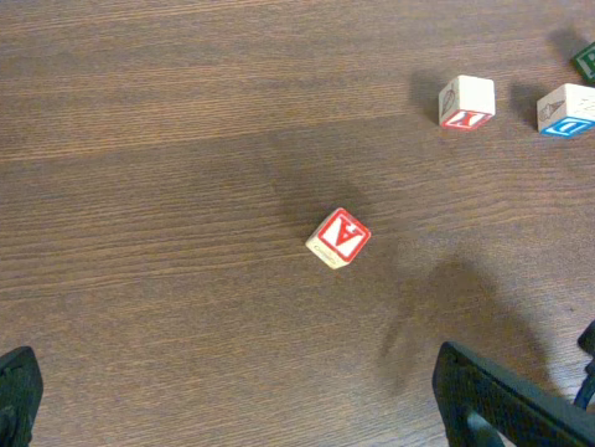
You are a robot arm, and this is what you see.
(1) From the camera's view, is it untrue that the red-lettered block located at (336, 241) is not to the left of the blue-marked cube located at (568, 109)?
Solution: Yes
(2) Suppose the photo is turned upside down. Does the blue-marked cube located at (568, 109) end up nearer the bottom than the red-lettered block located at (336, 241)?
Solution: Yes
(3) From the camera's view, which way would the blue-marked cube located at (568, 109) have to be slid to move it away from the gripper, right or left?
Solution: Right
